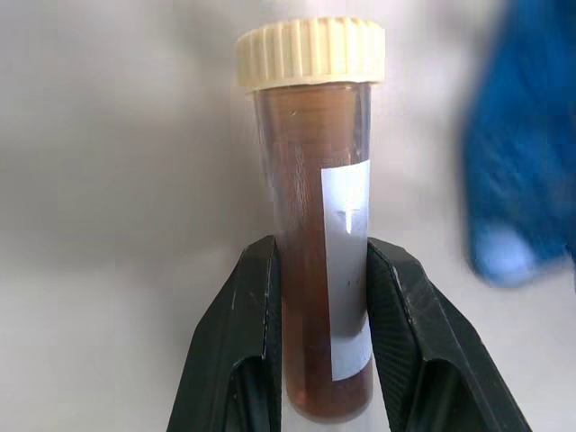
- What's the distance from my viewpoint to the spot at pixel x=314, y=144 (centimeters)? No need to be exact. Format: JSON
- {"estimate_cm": 7}
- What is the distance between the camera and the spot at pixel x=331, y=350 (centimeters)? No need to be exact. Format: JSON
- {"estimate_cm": 9}
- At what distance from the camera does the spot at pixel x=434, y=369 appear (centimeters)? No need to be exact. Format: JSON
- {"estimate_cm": 6}
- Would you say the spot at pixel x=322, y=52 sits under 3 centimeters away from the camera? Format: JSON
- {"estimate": false}
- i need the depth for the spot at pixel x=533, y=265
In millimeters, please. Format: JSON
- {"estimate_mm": 140}
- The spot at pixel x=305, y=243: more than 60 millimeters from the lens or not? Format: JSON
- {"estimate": true}
